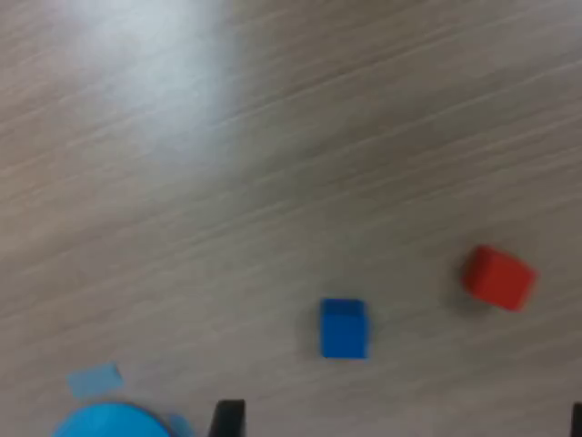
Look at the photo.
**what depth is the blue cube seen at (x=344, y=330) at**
12.0 in.

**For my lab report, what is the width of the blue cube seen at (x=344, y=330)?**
1.0 in.

